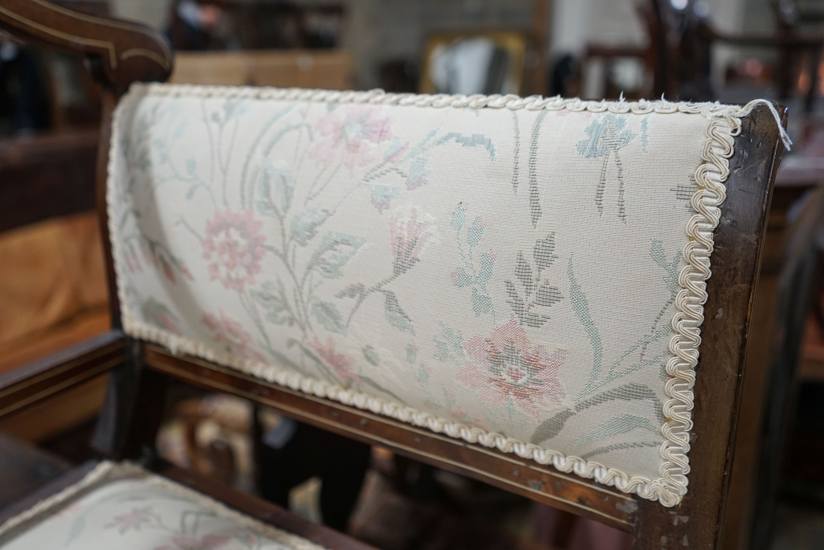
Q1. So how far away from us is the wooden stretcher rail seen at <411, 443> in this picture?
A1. 66.3 centimetres

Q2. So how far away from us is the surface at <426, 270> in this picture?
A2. 58.9 centimetres

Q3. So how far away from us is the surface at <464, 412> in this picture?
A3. 62.0 centimetres

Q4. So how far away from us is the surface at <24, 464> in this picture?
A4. 88.3 centimetres

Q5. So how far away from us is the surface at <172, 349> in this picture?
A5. 78.2 centimetres

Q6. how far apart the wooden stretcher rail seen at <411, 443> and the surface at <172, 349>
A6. 24.9 centimetres

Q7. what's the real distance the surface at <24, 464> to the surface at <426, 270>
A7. 52.8 centimetres

